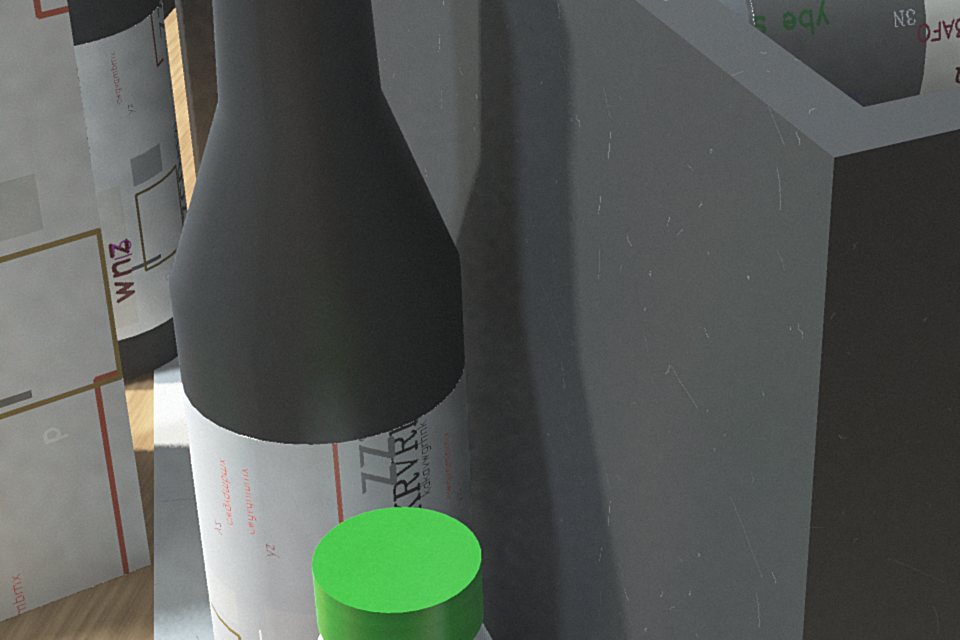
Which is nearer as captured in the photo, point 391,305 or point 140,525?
point 391,305

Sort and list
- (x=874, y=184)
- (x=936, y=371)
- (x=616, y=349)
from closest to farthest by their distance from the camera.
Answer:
(x=874, y=184), (x=936, y=371), (x=616, y=349)

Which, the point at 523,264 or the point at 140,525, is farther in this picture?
the point at 140,525

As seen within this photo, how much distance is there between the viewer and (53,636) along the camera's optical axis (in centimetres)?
53.6

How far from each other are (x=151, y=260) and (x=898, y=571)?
0.354 metres

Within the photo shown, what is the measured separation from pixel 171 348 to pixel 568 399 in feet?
0.911

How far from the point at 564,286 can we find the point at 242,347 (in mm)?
65

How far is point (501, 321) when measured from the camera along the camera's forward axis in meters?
0.420

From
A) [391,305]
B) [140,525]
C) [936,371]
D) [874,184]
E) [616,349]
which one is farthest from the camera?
[140,525]

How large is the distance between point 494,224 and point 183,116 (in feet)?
1.371

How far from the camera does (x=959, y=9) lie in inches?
15.42

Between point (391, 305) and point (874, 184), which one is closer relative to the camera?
point (874, 184)

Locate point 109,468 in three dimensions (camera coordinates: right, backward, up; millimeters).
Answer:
(-98, -538, -39)

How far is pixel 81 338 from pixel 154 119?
0.114 m

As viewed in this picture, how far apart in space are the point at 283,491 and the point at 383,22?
4.34 inches

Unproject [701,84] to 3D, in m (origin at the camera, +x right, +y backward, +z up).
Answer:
(0.034, -0.307, 0.036)

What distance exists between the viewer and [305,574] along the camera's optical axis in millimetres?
421

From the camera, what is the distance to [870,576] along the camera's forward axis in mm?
317

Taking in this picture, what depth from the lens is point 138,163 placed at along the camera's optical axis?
0.608 m

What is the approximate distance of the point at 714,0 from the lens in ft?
1.053

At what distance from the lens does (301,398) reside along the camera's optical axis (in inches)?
15.65

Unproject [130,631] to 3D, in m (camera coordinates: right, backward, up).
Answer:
(-0.093, -0.537, -0.083)

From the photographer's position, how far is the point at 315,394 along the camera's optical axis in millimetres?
397
